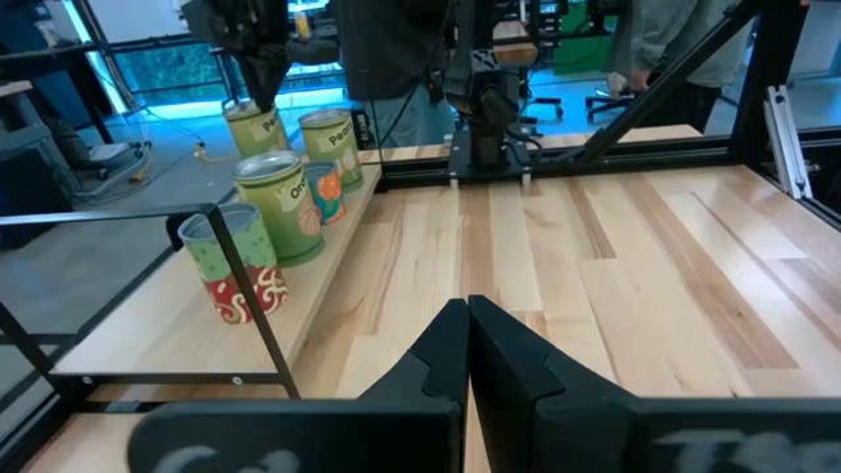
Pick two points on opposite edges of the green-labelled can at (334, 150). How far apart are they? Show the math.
Real span ~ 6.3 cm
Edge pixels: (309, 156), (357, 146)
Span in the image = sqrt((357 - 309)**2 + (156 - 146)**2) = 49 px
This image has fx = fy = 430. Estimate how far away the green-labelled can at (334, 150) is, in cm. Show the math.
Depth = focal length * real span / span in the image = 430 * 6.3 / 49 = 55.3 cm
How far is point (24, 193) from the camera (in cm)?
248.9
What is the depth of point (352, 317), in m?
0.422
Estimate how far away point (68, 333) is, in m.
1.750
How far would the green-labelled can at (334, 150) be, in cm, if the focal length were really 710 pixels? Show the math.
Depth = focal length * real span / span in the image = 710 * 6.3 / 49 = 91.3 cm
